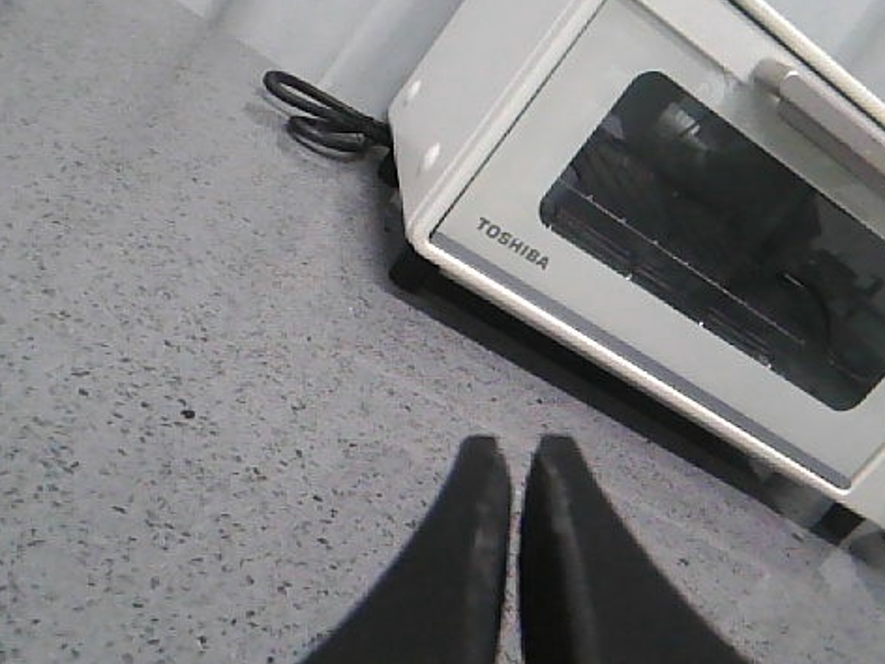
- Sideways, where's the cream-white toaster oven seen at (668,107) compared to the fingertips? (Unit: millimetres) Positive means right.
= 70
